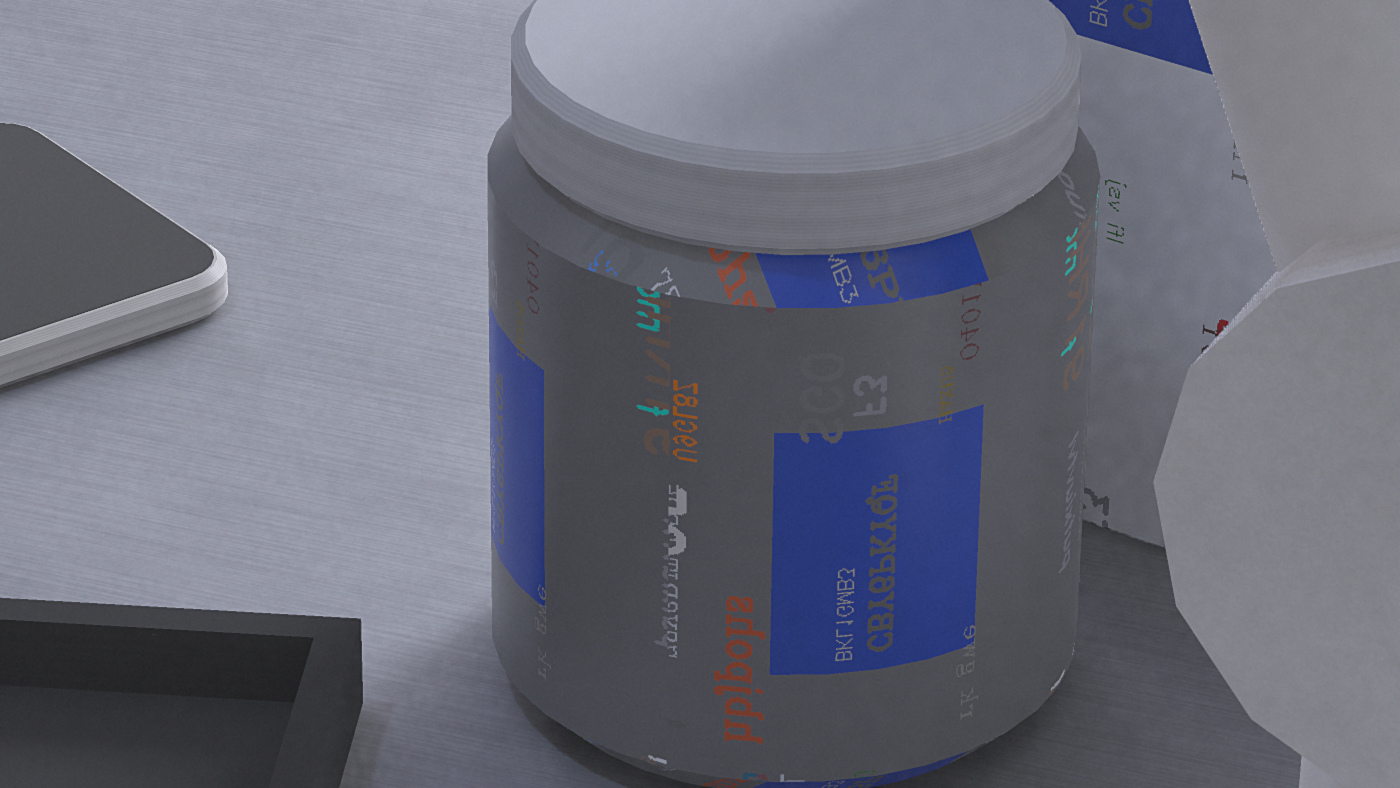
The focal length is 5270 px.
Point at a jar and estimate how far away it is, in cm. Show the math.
Position in the image: (789, 379)
Opposite edges: (490, 394), (1088, 394)
Span in the image = 1088 - 490 = 598 px
Actual span ≈ 8.3 cm
Distance from the camera = focal length · actual span / span in the image = 5270 · 8.3 / 598 = 73.1 cm
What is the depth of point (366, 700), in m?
0.755
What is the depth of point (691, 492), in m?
0.707
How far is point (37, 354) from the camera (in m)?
0.835
